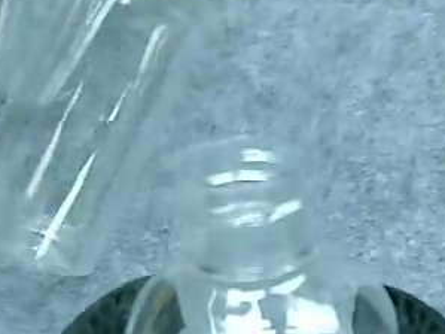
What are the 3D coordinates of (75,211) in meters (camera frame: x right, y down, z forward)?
(-0.047, 0.014, 0.220)

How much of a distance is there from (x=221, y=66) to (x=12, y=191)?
3.01 inches

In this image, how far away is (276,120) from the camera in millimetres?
225

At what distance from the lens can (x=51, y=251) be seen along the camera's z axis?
8.67 inches

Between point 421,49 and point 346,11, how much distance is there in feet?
0.100

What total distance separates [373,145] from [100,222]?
0.095m

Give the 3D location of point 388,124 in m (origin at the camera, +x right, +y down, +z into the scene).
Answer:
(0.058, -0.015, 0.229)

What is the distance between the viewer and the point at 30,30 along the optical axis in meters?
0.214

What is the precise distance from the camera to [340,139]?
0.228 metres

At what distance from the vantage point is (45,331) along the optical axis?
222 millimetres

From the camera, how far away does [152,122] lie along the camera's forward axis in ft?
0.723

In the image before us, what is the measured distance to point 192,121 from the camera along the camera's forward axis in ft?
0.728

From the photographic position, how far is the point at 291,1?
22.2cm

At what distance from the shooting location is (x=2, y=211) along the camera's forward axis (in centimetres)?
21.8

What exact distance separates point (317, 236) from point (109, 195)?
0.233 ft

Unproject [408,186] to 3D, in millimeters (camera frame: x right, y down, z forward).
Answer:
(66, 7, 232)

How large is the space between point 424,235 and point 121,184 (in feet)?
0.352

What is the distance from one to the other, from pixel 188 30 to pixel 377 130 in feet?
0.238
